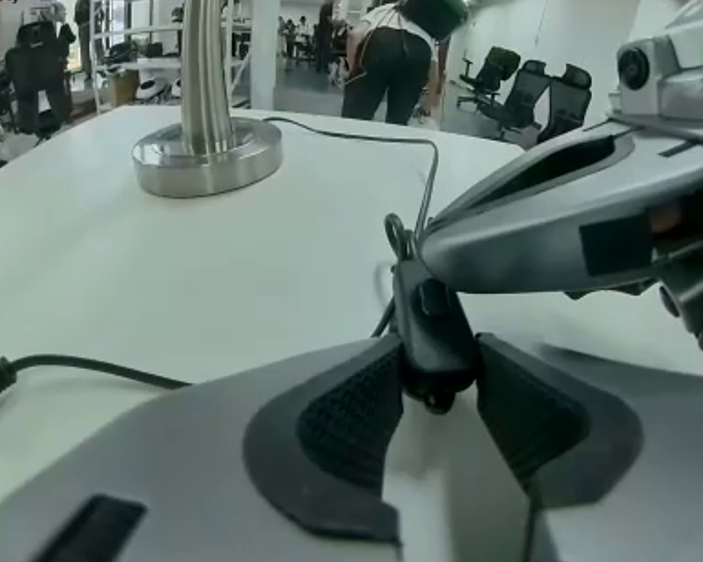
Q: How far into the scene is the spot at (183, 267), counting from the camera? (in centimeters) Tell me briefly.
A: Approximately 17.2 centimetres.
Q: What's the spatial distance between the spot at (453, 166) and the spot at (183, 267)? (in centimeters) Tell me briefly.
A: Roughly 29.7 centimetres.
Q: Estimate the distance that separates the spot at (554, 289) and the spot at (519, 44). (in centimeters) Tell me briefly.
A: Around 476.3 centimetres, point to point.
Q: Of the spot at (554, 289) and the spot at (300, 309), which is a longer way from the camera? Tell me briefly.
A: Probably the spot at (300, 309).
